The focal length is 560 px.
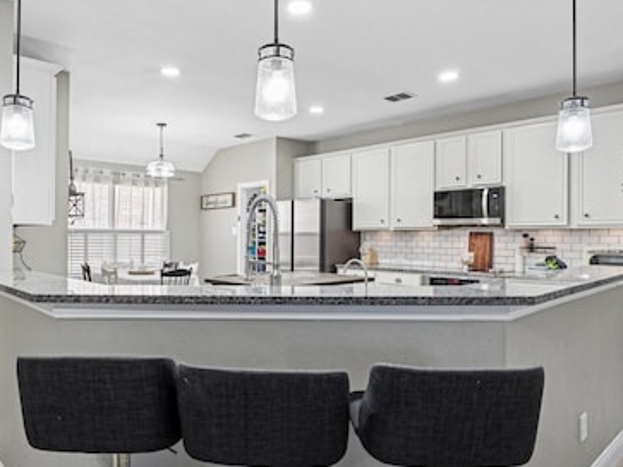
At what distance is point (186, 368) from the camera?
136 centimetres

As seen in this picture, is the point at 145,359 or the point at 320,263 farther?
the point at 320,263

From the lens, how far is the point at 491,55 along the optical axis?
4.36m

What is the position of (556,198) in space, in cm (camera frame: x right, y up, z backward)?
(214, 30, -516)

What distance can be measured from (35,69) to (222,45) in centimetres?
127

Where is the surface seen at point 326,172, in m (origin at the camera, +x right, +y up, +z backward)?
(0.17, 0.75, -7.09)

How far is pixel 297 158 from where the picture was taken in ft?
24.6

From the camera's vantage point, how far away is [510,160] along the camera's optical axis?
5.46m

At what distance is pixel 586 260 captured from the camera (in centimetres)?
522

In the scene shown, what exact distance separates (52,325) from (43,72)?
2.41m

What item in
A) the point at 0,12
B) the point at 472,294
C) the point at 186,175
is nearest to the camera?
the point at 472,294

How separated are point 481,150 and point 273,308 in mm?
4430

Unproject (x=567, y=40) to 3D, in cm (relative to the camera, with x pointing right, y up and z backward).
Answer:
(173, 131, -407)

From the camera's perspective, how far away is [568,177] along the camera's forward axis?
508cm

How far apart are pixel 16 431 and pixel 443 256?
4910 mm

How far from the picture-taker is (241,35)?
385cm

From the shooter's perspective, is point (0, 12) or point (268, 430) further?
point (0, 12)

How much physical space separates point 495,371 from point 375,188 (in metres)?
5.30

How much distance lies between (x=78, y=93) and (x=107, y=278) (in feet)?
6.25

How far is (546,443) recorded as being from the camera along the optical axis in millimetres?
2135

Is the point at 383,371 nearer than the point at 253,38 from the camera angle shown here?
Yes

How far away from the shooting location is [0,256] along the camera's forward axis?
3050mm

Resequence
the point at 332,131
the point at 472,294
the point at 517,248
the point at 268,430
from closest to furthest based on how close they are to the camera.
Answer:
the point at 268,430
the point at 472,294
the point at 517,248
the point at 332,131
